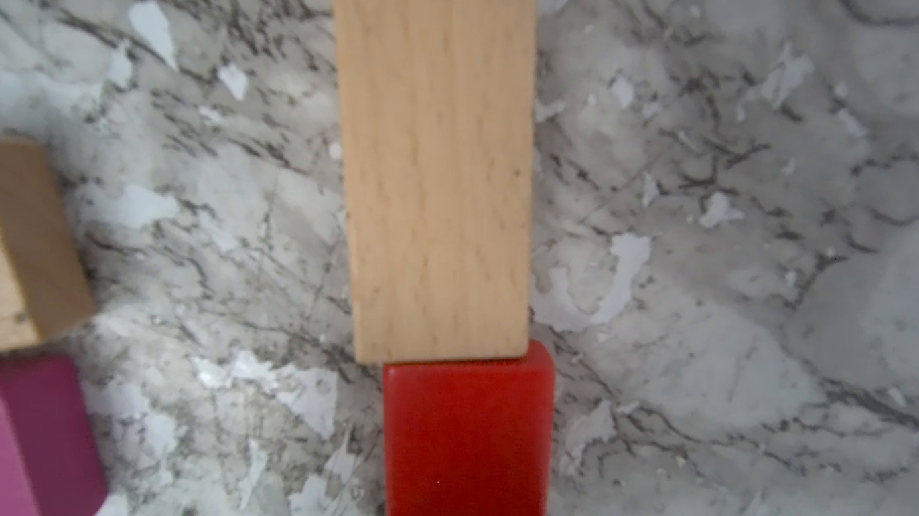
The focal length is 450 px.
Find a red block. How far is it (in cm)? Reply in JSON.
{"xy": [466, 488], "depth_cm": 7.9}
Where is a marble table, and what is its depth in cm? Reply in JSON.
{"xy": [816, 260], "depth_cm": 9.4}
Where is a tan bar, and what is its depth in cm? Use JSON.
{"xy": [437, 127], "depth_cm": 6.7}
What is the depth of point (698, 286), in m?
0.09
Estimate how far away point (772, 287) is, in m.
0.10
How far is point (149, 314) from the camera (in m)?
0.08
